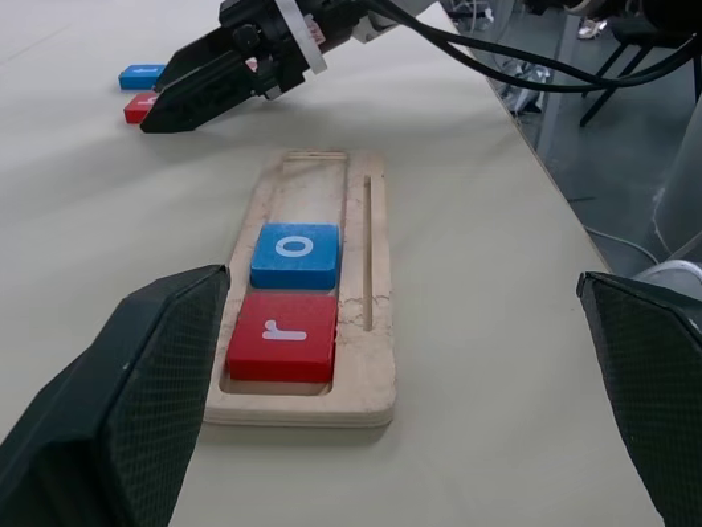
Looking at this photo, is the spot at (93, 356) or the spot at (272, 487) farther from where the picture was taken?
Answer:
The spot at (272, 487)
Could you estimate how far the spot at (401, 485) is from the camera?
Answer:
About 127 millimetres
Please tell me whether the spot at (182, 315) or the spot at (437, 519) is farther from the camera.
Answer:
The spot at (437, 519)
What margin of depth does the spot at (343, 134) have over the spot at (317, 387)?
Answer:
About 140 millimetres
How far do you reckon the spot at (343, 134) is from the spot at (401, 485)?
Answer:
About 203 millimetres
